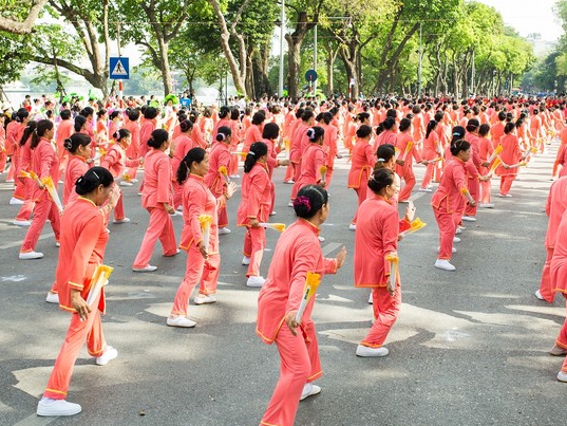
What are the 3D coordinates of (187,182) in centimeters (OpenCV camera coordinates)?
(-88, -28, 664)

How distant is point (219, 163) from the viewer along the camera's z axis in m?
9.23

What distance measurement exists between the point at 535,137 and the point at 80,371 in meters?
22.6

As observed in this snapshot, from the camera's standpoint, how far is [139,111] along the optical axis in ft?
54.2

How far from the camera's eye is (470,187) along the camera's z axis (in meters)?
11.6

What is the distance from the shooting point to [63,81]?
44.5 metres

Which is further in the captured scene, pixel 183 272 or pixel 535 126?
pixel 535 126

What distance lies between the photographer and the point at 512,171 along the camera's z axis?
15547 millimetres

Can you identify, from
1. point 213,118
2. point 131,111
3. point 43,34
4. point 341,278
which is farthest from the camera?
point 43,34

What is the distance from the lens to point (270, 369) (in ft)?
18.2

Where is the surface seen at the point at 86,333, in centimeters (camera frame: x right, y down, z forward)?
(-131, 80, 478)

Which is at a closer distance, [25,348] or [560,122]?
[25,348]

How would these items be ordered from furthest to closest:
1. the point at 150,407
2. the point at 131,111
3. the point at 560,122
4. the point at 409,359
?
the point at 560,122 → the point at 131,111 → the point at 409,359 → the point at 150,407

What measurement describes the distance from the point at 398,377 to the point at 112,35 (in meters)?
40.3

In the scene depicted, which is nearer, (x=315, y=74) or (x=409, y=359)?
(x=409, y=359)

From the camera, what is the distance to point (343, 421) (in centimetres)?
474

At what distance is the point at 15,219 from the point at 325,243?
517 centimetres

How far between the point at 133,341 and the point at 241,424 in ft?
5.90

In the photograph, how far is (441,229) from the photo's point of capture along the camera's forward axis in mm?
8924

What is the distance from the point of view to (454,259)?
31.0ft

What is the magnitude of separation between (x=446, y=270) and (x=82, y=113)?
10996mm

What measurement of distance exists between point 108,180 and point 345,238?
20.4ft

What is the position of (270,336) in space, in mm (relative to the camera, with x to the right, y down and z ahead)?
(-76, 735, 4320)
